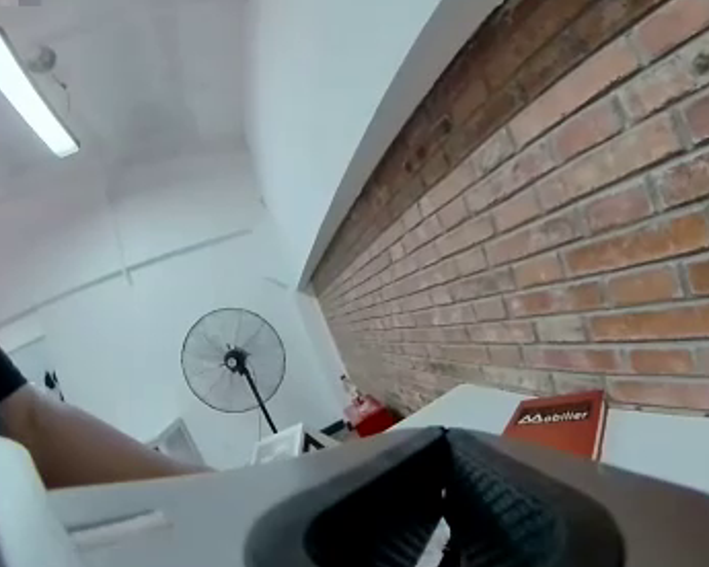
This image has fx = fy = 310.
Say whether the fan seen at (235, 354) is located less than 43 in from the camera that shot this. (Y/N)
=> N.
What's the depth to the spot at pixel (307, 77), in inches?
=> About 35.3 in from the camera.
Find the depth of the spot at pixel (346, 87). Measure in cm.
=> About 65.7 cm.
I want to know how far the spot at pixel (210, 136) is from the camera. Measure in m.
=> Estimated at 3.014 m.
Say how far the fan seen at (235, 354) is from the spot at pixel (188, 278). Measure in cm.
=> It's about 97.6 cm.
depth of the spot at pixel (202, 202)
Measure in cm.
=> 301.2 cm.
